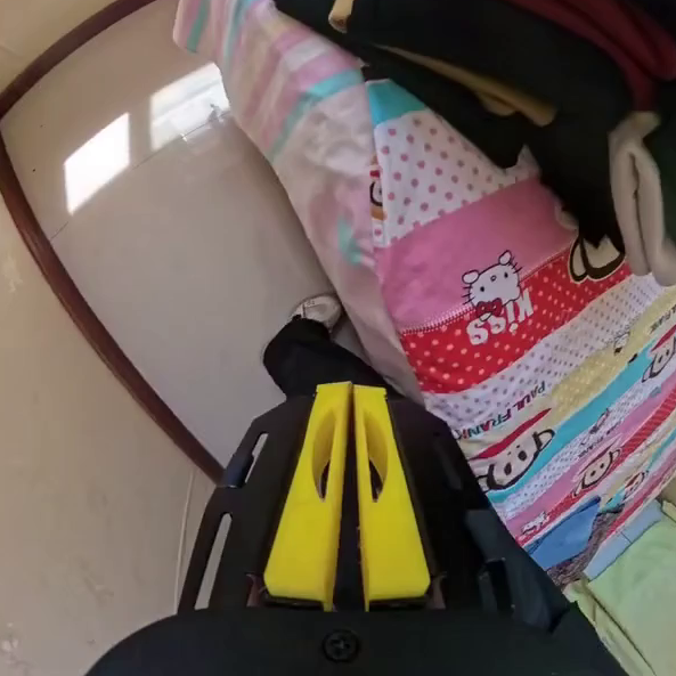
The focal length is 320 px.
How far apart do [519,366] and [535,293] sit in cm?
12.3

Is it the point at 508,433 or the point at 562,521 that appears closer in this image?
the point at 508,433

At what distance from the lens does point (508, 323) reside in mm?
447

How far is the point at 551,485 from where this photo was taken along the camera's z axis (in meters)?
0.672

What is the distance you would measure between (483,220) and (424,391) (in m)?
0.267

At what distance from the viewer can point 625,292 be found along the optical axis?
50.5 cm

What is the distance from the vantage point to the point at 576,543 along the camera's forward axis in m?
0.821

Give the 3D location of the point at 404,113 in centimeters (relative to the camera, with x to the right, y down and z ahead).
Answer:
(7.2, -26.8, 32.9)

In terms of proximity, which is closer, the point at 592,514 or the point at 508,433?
the point at 508,433

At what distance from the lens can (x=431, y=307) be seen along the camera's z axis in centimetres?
42.0

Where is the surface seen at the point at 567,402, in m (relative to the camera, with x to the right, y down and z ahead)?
(0.494, 0.122, 0.571)

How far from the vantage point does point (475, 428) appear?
51.4 cm

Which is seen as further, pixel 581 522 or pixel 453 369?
pixel 581 522

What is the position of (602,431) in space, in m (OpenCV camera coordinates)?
(0.729, 0.226, 0.667)

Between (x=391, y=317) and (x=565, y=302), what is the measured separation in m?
0.319

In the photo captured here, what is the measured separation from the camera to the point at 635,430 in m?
0.733

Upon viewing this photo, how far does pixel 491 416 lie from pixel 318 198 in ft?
1.493

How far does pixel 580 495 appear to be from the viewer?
75.5 cm

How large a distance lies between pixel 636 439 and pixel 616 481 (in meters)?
0.193

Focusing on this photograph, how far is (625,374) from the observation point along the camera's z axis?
0.607m

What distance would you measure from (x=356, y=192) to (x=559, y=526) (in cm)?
113.4
